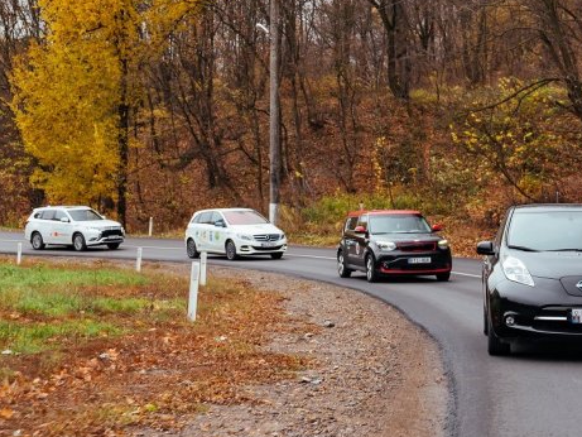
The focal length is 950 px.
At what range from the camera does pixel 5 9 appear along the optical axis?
168 feet

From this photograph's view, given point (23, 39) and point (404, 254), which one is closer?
point (404, 254)

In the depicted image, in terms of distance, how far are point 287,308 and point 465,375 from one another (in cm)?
759

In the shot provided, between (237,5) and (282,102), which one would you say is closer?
(237,5)

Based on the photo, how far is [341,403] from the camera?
27.9ft

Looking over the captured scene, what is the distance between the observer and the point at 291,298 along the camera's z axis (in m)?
18.7

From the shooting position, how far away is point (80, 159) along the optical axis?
133ft

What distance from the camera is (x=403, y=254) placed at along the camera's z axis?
21.4m

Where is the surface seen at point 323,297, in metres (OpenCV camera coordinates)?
(0.65, 1.56, 18.85)

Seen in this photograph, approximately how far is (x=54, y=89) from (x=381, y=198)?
1431 cm

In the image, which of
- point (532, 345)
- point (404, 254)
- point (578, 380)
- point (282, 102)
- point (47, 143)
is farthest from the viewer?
point (282, 102)

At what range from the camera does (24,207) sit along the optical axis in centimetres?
5078

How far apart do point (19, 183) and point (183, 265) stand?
24935 mm

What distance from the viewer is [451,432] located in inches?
278

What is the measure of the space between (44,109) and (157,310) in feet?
87.0

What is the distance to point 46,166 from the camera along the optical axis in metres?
43.9

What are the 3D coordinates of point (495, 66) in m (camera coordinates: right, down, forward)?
(9.78, -7.27, 45.38)

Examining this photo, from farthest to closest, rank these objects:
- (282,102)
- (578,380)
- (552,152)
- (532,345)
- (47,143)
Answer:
(282,102) > (47,143) > (552,152) > (532,345) > (578,380)

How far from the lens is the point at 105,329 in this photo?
508 inches

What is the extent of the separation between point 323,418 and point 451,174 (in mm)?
29629

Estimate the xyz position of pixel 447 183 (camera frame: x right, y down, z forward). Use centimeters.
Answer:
(602, -133, 3656)

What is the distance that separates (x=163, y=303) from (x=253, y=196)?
94.6ft

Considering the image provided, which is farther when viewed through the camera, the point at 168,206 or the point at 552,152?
the point at 168,206
